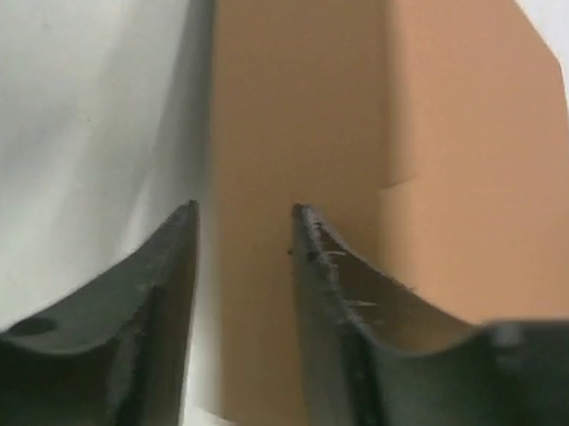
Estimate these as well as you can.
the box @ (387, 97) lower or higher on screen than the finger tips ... higher
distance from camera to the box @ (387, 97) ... 0.16 metres
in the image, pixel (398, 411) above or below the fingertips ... below
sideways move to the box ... right: 0.04 metres
